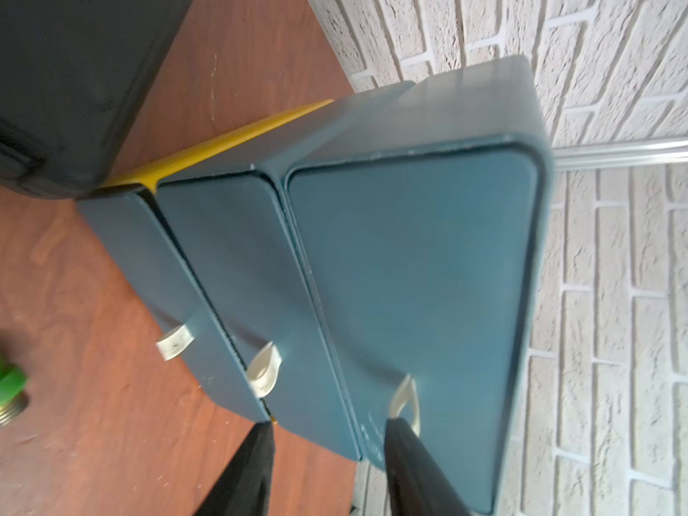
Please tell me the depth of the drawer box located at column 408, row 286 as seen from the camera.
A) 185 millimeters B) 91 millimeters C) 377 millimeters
B) 91 millimeters
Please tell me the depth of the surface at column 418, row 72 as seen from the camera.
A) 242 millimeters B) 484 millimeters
B) 484 millimeters
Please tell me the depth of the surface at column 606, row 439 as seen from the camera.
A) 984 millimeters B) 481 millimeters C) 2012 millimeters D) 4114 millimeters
B) 481 millimeters
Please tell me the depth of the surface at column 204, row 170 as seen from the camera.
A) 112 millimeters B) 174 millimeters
A) 112 millimeters
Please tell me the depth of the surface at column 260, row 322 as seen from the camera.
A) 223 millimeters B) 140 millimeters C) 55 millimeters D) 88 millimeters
B) 140 millimeters
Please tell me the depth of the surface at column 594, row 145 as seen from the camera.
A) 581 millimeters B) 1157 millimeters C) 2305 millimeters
A) 581 millimeters
